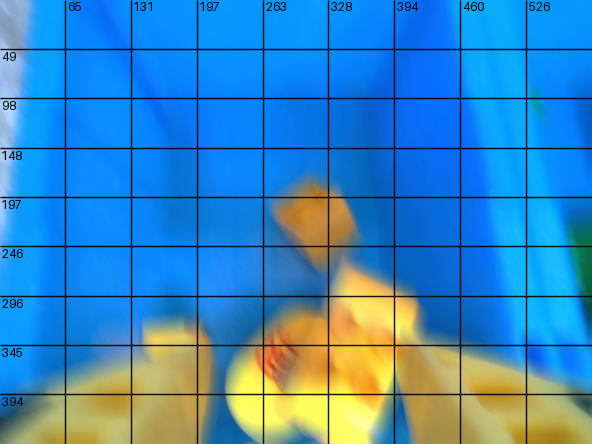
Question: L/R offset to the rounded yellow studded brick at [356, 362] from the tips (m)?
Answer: To line the gripper up with the rounded yellow studded brick at [356, 362], it needs to move 0.018 metres right.

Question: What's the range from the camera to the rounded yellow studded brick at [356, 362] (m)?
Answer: The camera depth at the rounded yellow studded brick at [356, 362] is 0.124 metres.

